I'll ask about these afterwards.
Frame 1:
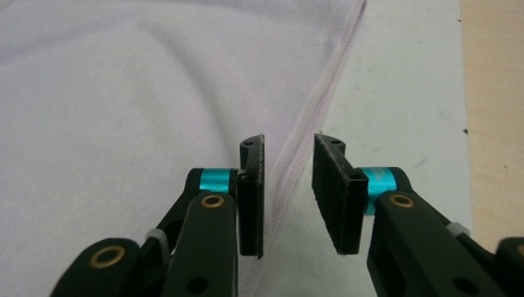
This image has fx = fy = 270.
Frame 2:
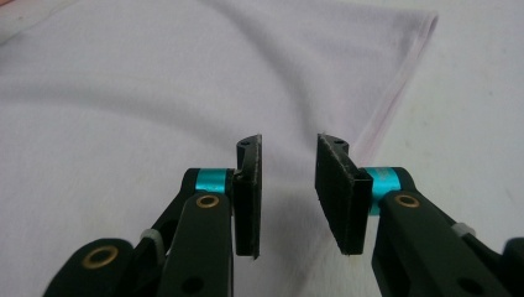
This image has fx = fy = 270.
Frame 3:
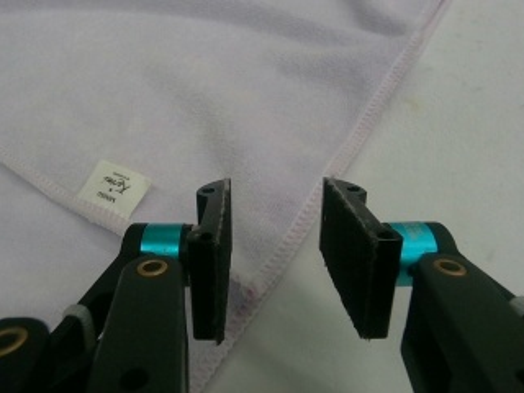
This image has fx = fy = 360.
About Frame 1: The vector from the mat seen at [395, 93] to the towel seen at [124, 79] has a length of 8 inches.
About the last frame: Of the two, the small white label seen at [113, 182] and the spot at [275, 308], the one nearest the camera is the spot at [275, 308].
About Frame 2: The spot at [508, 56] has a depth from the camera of 8 inches.
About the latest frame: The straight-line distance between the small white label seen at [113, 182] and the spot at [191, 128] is 2 inches.
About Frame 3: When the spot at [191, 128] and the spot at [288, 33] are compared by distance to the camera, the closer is the spot at [191, 128].
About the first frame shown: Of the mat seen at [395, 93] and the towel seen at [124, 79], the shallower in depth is the mat.
